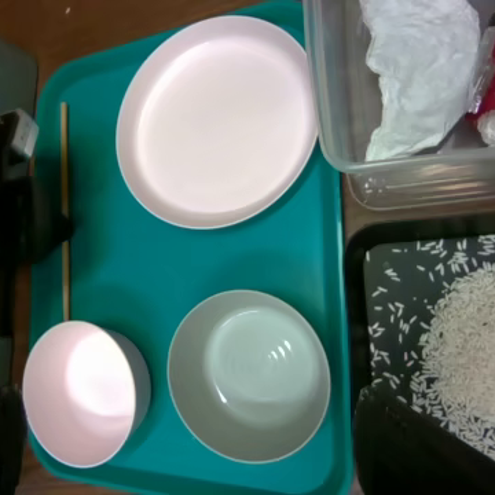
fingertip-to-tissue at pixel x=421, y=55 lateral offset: 16cm right.
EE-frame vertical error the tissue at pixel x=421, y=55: 6cm up.
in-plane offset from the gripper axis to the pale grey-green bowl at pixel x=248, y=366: 5cm right, 17cm down.
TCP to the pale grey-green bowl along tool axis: 22cm.
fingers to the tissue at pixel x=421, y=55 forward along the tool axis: 26cm.
